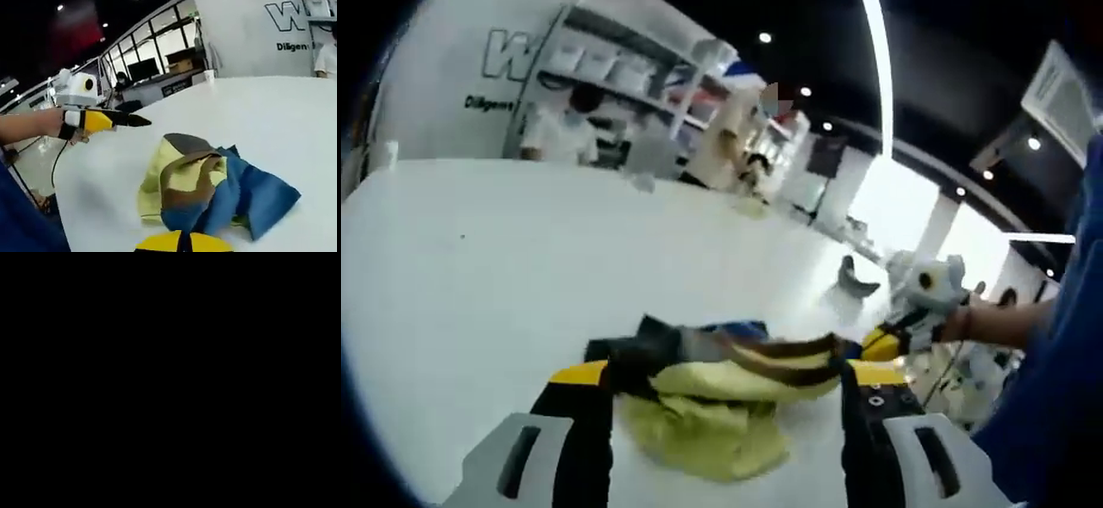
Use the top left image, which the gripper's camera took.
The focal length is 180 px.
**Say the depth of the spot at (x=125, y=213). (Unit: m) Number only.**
0.261

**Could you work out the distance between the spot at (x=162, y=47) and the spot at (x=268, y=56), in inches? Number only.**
116.8

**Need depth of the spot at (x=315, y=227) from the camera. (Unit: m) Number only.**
0.127

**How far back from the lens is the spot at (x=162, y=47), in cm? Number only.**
453.7

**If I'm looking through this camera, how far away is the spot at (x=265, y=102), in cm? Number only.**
55.6

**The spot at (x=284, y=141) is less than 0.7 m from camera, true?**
yes

